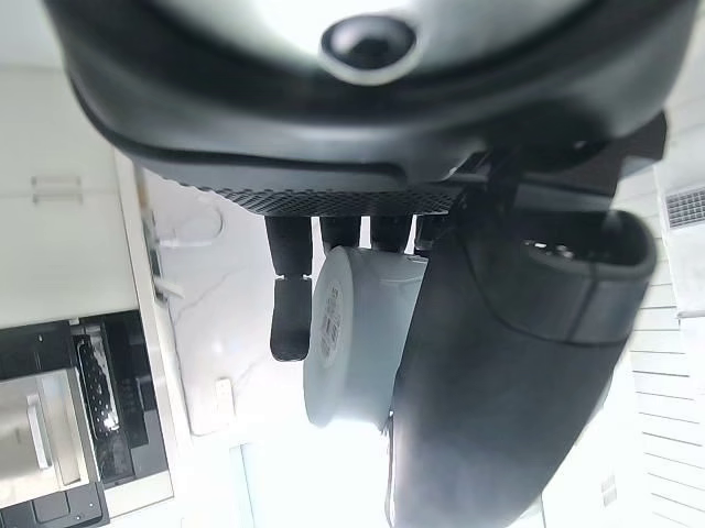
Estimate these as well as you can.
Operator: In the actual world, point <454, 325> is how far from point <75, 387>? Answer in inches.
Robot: 43.8
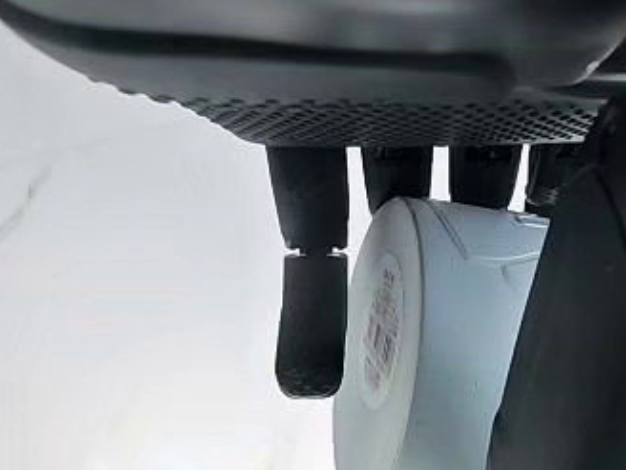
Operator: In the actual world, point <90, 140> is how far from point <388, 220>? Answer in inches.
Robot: 31.6
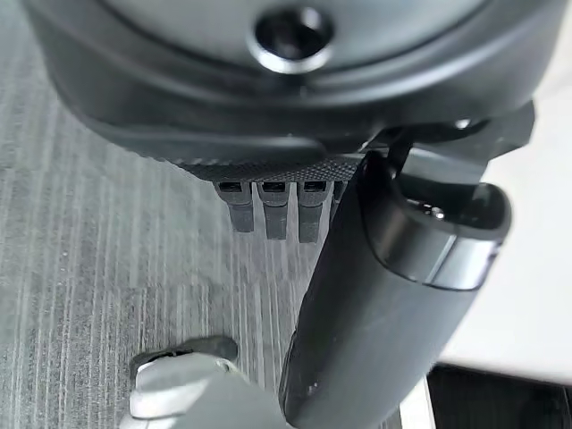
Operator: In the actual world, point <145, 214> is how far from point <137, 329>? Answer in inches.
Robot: 8.6
